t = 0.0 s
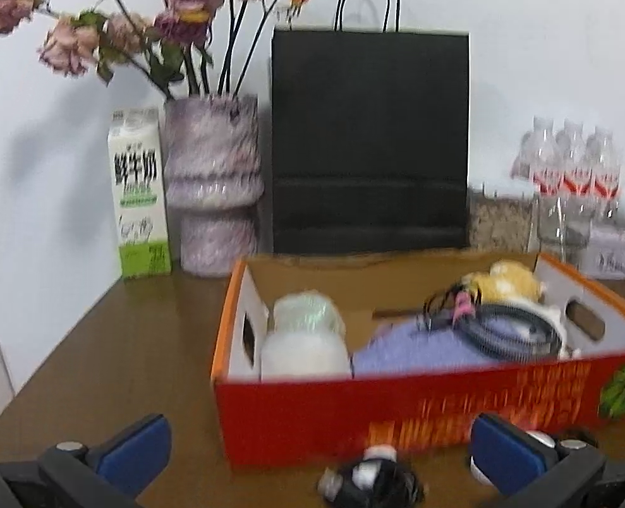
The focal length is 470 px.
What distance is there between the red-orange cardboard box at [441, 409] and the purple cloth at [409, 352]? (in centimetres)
8.0

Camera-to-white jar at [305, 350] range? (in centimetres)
34.9

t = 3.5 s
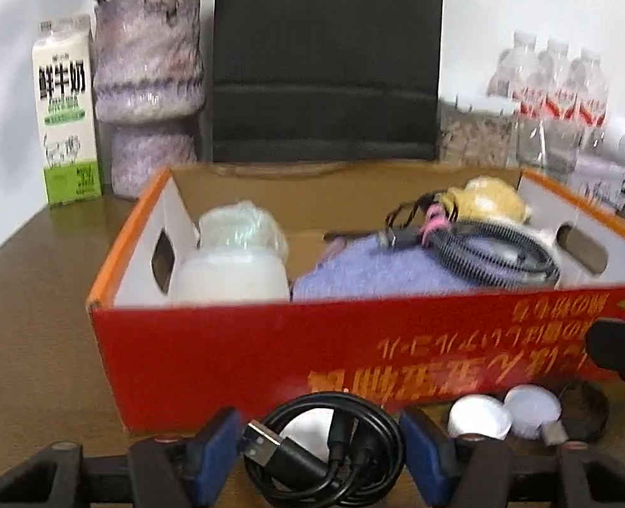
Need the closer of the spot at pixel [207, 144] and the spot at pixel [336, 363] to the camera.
spot at pixel [336, 363]

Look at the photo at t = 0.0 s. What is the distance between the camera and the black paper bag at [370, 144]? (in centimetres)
59.2

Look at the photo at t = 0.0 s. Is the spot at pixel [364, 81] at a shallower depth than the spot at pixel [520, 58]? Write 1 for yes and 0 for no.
1

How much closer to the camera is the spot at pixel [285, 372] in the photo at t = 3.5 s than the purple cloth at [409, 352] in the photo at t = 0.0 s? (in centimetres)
15.0

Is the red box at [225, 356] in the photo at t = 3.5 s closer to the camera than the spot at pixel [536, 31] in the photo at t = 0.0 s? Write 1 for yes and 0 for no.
1

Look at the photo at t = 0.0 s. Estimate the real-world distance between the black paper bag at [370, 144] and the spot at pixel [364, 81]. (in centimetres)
8.2

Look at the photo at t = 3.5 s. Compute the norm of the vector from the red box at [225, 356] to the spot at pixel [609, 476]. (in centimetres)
14.9

